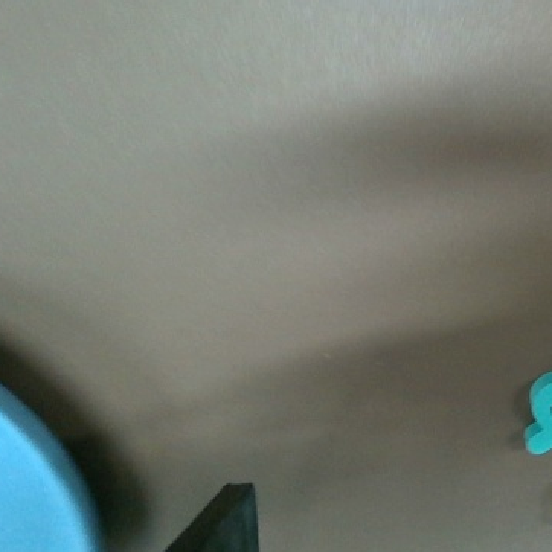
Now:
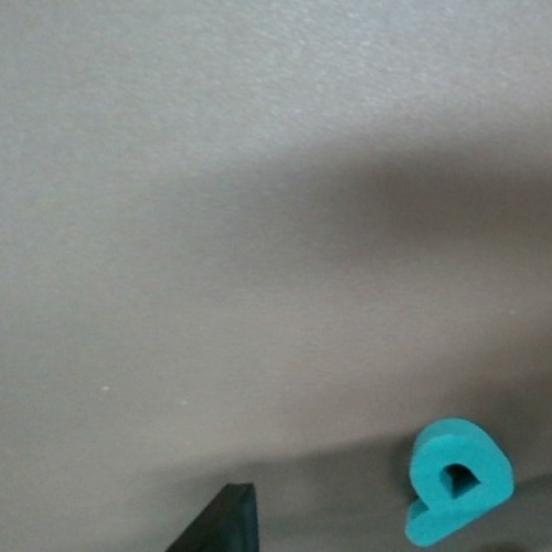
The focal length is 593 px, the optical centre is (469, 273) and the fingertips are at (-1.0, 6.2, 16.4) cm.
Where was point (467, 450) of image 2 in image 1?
out of view
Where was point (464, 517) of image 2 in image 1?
out of view
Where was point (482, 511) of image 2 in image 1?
out of view
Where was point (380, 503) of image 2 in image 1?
[505, 426]
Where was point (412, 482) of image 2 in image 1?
[532, 411]
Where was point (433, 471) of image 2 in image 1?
[547, 406]
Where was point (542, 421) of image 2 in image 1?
out of view
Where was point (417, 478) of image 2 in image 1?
[535, 409]
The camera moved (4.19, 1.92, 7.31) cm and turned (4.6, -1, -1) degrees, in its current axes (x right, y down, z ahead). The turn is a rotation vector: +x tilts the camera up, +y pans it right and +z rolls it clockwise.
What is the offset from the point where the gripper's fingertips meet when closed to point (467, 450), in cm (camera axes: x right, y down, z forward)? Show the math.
Same point in image 1: out of view, so can't triangulate
Depth by eye ≈ 14.7 cm
Right of the camera = (x − centre x) × depth ÷ focal length = (467 − 469) × 14.7 ÷ 593 = 0.0 cm
Down from the camera = (y − centre y) × depth ÷ focal length = (450 − 273) × 14.7 ÷ 593 = 4.4 cm
Offset = (right, down, depth) − fingertips = (0.0, 4.4, 14.7) − (-1.0, 6.2, 16.4) = (1.0, -1.8, -1.7) cm
Would the fingertips close on that exact spot? no
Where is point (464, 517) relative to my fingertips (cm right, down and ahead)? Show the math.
Same point in image 1: out of view, so can't triangulate
Depth by eye ≈ 15.2 cm
Right of the camera = (x − centre x) × depth ÷ focal length = (464 − 469) × 15.2 ÷ 593 = -0.1 cm
Down from the camera = (y − centre y) × depth ÷ focal length = (517 − 273) × 15.2 ÷ 593 = 6.3 cm
Offset = (right, down, depth) − fingertips = (-0.1, 6.3, 15.2) − (-1.0, 6.2, 16.4) = (0.9, 0.1, -1.2) cm
Would the fingertips close on that exact spot? yes
